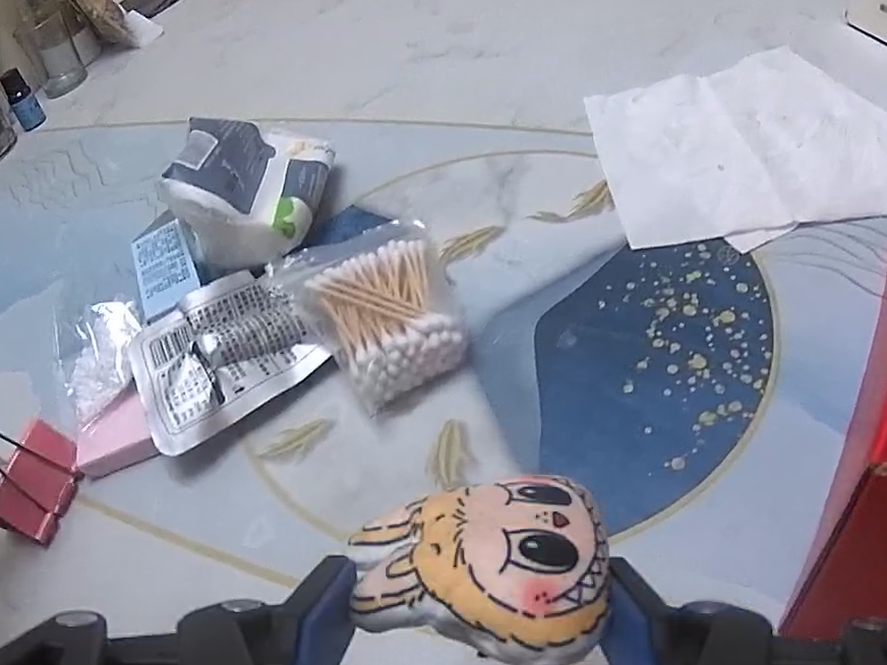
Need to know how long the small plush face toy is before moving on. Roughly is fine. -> 46 mm.
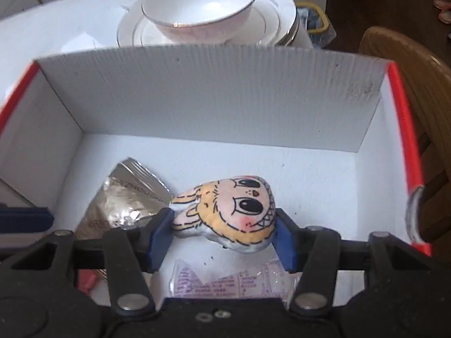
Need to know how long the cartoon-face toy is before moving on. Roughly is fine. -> 45 mm.
